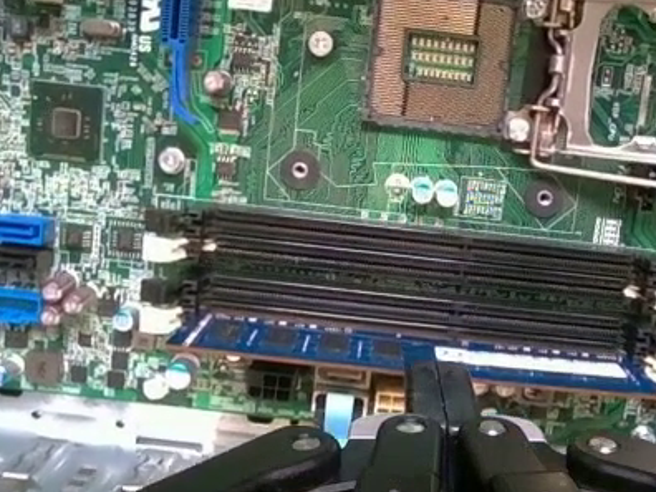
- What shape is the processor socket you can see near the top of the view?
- It is roughly square, with a smaller rectangular opening in the middle.
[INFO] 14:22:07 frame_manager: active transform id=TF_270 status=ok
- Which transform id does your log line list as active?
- TF_270
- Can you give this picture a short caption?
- A robot gripper working on the memory of a desktop computer's circuit board.
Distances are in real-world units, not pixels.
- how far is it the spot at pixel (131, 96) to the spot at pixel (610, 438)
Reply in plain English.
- The distance separating the spot at pixel (131, 96) and the spot at pixel (610, 438) is roughly 0.160 metres.
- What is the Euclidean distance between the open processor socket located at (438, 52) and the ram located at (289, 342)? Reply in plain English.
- The actual distance between the open processor socket located at (438, 52) and the ram located at (289, 342) is close to 0.095 metres.
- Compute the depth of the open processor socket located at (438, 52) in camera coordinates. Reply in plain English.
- The open processor socket located at (438, 52) is at a depth of 0.189 metres.
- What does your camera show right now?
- My black gripper is over a green computer motherboard, close to a blue memory module beside a row of black slots, with an empty processor socket further up.
